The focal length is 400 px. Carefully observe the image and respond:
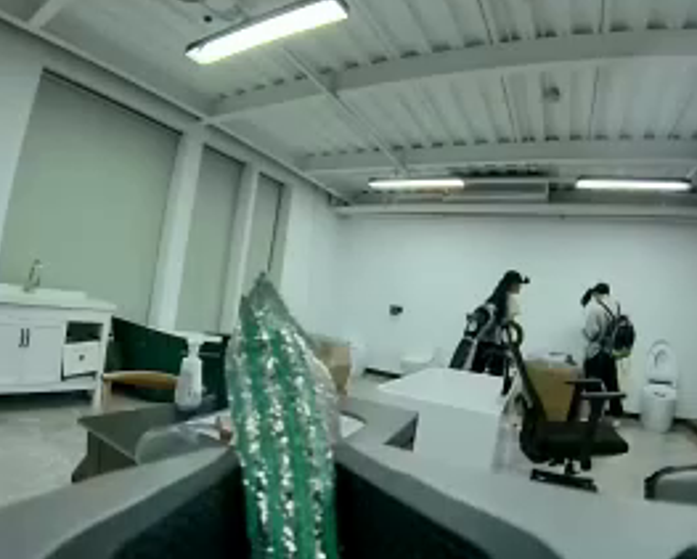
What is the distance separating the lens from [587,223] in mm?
4774

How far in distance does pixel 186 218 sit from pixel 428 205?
298.9 centimetres

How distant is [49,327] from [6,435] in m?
0.76

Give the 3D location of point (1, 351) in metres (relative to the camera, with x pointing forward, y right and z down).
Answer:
(1.905, -2.109, 0.482)

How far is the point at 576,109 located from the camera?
319.3 cm

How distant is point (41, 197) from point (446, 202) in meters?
4.43

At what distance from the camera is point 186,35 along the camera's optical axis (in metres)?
2.55

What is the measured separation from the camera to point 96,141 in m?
2.87

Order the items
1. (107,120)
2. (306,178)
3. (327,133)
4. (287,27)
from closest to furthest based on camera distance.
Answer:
(287,27)
(107,120)
(327,133)
(306,178)

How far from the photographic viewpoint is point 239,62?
291.6cm

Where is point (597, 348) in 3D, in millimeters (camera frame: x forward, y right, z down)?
(4273, 2836, 796)

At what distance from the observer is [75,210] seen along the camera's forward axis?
2.77m

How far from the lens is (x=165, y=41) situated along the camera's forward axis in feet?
8.54

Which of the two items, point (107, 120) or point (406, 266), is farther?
point (406, 266)

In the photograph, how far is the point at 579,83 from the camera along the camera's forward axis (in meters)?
2.79

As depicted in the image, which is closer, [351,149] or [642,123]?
[642,123]

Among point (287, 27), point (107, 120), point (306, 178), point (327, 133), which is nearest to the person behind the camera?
point (287, 27)

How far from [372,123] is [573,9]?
2.24 m

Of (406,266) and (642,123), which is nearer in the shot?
(642,123)

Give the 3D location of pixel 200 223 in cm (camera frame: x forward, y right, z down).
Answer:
(406.4, -158.9, -59.7)

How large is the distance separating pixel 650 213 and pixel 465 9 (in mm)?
3688

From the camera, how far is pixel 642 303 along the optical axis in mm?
4450

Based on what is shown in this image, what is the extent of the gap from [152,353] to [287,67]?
2.62 meters
